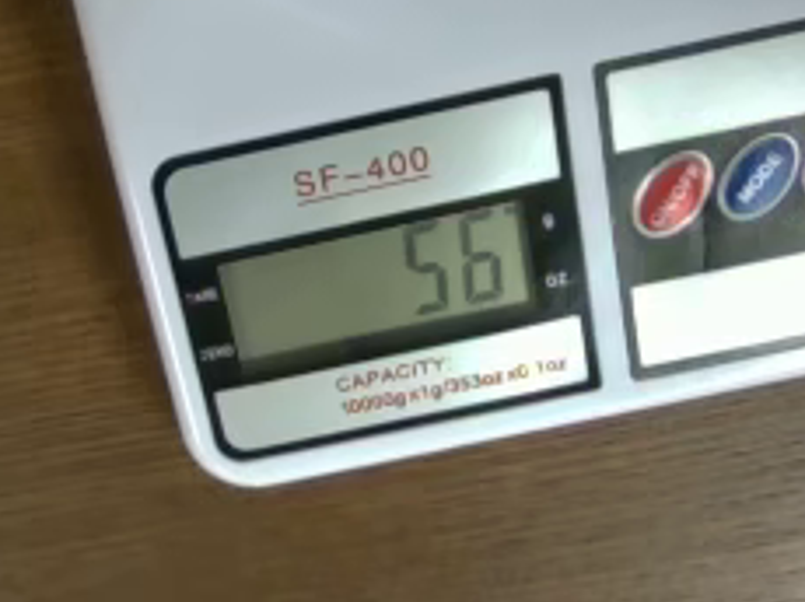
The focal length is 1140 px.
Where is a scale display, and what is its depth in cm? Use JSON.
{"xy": [414, 274], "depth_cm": 19.4}
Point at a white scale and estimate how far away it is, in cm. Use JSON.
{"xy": [579, 134], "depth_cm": 18.6}
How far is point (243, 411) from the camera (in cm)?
20.1
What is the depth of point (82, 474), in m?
0.221
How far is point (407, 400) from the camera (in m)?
0.200
